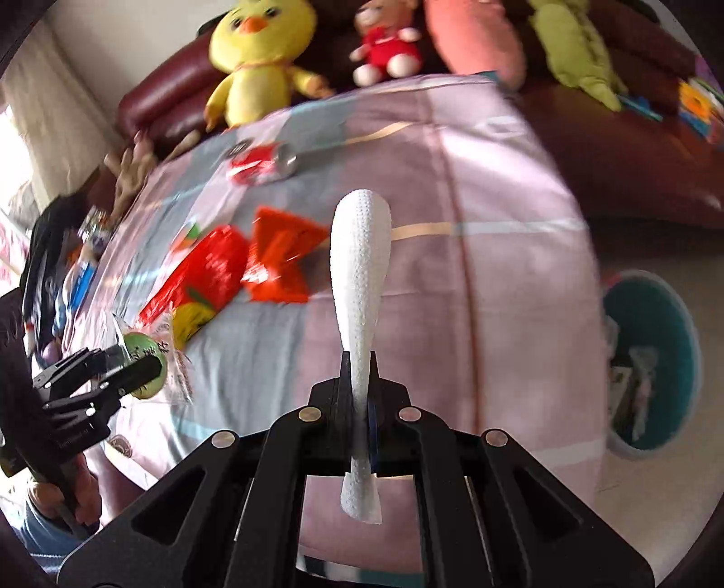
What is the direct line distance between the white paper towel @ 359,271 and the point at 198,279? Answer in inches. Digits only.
9.8
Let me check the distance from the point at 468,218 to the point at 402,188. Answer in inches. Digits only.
3.4
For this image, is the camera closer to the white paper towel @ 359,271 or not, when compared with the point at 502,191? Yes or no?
yes
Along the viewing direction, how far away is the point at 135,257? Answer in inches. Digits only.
16.9
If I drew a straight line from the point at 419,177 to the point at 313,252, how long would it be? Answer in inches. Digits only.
5.9
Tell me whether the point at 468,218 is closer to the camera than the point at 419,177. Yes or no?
yes
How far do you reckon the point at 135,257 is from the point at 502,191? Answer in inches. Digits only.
24.9
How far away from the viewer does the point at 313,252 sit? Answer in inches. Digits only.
11.2
